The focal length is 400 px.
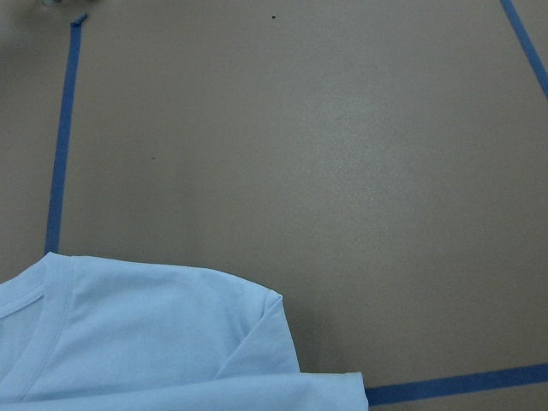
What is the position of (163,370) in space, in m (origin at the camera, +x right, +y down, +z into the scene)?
(-0.071, 0.105, 0.249)

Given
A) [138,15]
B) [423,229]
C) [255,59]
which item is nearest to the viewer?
[423,229]

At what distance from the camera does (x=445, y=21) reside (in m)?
0.36

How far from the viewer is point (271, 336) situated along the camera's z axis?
0.25 metres

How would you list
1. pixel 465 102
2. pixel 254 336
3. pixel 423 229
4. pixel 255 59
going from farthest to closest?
pixel 255 59 > pixel 465 102 > pixel 423 229 > pixel 254 336

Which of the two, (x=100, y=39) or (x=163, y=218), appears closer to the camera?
(x=163, y=218)

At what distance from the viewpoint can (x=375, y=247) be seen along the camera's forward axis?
0.28m

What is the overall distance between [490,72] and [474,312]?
0.672 ft

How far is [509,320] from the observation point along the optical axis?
0.831 feet

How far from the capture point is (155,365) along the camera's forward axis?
0.822 feet

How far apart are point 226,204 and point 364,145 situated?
0.12 meters

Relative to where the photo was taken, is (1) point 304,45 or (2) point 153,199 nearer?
(2) point 153,199

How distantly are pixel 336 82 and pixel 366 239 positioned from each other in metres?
0.14

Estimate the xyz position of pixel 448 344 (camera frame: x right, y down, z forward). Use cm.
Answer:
(10.9, 8.8, 24.9)

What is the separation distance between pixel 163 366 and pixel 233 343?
0.04m

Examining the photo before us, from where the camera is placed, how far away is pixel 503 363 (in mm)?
243

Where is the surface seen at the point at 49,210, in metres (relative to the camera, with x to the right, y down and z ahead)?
(-0.171, 0.005, 0.299)

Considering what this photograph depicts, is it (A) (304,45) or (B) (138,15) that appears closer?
(A) (304,45)

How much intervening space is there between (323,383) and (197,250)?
12.1cm

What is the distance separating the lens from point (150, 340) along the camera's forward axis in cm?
25.7

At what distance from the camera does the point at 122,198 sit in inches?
11.85

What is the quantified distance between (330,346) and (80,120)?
10.56 inches

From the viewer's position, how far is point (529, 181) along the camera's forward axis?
29.2 centimetres
